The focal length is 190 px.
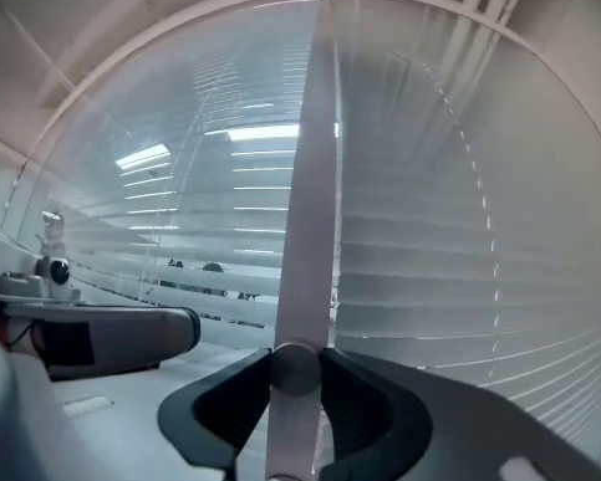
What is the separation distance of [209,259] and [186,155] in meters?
0.176

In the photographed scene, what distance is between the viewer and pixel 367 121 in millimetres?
216

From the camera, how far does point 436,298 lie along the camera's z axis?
0.152 meters

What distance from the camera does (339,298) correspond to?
160mm

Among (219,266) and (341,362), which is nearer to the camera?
(341,362)

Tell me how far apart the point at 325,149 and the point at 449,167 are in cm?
17.6

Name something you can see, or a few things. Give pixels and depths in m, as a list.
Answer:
- small round metal knob (295,368): 0.092 m

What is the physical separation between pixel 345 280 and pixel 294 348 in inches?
3.38

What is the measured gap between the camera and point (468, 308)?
0.146 meters

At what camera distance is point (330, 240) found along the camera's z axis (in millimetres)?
118

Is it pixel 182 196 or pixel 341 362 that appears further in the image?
pixel 182 196

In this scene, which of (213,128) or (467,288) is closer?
(467,288)

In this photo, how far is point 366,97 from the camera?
0.231 m

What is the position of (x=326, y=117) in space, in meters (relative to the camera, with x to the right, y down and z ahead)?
(0.022, -0.103, 0.143)

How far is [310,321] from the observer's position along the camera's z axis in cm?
10.6

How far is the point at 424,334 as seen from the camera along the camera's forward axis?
14.5cm

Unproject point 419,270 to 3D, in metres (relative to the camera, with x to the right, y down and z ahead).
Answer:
(0.114, 0.027, 0.161)

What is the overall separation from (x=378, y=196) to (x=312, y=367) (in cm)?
16.6
